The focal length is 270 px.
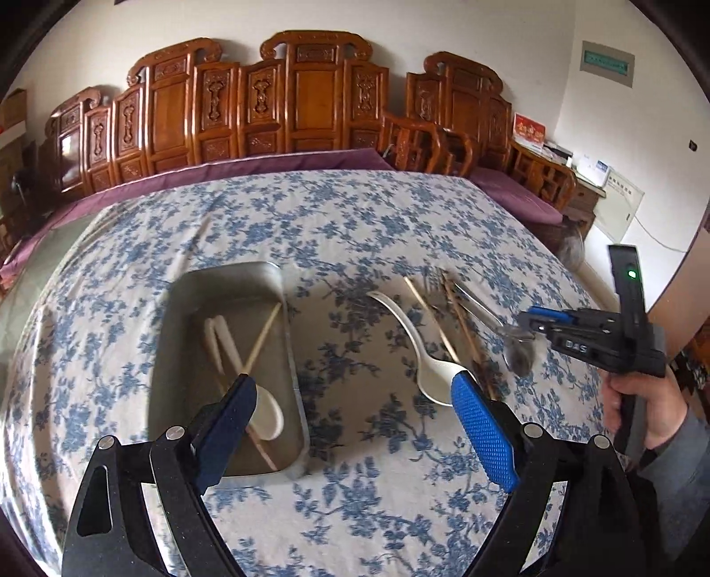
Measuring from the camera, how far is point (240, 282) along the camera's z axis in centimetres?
28.1

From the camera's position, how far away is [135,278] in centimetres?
31.1

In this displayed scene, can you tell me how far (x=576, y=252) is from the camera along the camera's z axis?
1340 mm

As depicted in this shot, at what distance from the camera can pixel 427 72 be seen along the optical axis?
985mm

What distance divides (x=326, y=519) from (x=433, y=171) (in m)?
0.899

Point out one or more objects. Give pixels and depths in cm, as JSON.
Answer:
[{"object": "metal spoon", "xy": [519, 355], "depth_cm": 28.4}, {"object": "white spoon", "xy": [422, 355], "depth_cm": 27.2}, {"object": "metal tray", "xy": [177, 320], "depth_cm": 23.4}, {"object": "floral cloth", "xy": [355, 221], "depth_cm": 45.4}]

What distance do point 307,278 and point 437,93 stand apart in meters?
1.362

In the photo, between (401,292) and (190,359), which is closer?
(190,359)

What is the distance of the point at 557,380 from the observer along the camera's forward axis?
10.24 inches

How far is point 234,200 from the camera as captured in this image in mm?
487

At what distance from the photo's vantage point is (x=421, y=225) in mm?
471

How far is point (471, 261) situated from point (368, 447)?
32.7cm

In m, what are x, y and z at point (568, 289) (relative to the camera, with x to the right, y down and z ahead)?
(0.398, -0.024, 0.395)

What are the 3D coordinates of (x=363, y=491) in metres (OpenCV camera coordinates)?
(0.007, 0.149, 0.178)

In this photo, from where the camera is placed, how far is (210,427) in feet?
0.235

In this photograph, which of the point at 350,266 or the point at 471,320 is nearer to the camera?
the point at 471,320

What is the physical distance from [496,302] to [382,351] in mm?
191

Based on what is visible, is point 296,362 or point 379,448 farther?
point 296,362
